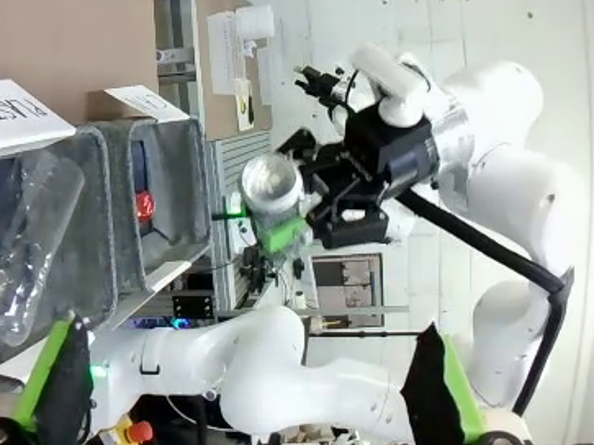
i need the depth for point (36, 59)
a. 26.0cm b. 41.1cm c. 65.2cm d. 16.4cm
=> c
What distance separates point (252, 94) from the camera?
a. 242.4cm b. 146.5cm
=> a
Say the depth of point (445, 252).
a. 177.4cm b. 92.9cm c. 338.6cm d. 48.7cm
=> c
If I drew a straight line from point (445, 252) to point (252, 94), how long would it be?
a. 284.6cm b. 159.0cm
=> b
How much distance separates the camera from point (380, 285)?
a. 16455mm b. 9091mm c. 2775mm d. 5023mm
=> c
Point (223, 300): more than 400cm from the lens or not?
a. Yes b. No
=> b
